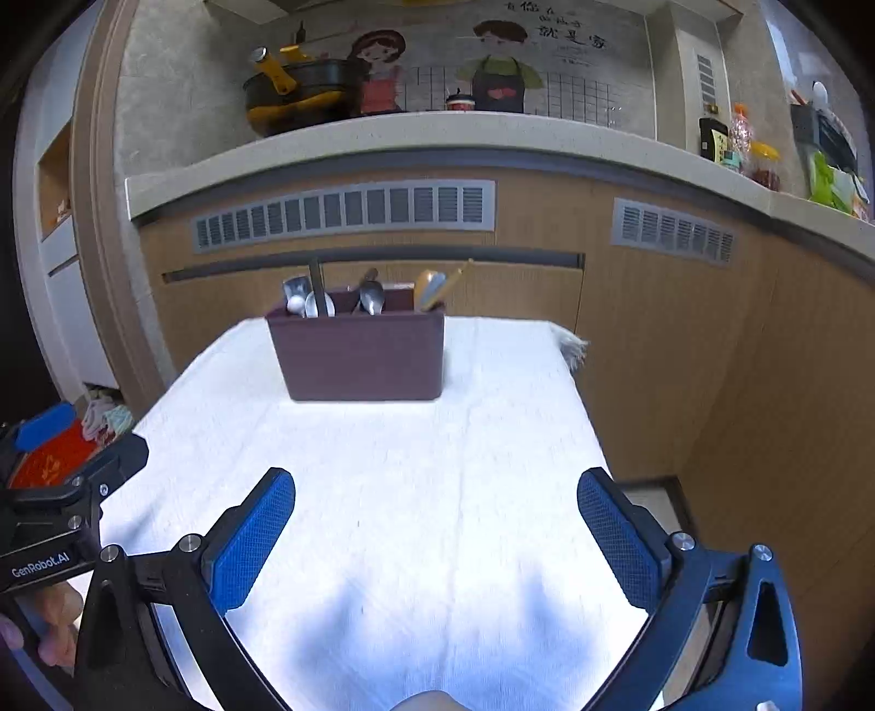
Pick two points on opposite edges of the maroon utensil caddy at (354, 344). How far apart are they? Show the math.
Actual size ≈ 12.5 cm
Edges: (354, 290), (356, 400)
Size in pixels = √((356 − 354)² + (400 − 290)²) = 110 px
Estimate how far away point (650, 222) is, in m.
0.433
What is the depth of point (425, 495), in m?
0.259
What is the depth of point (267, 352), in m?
0.469
